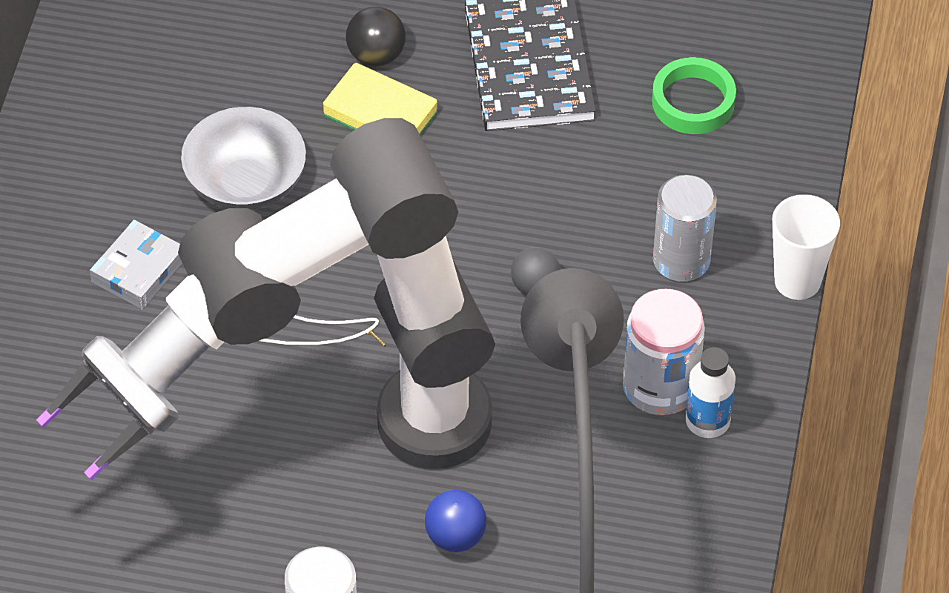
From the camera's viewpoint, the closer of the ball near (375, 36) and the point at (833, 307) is the ball near (375, 36).
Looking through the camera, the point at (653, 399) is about 3.8 metres away.
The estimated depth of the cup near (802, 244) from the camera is 3.9 metres.
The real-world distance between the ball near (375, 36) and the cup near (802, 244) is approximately 0.6 metres.
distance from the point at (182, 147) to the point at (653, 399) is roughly 0.6 metres
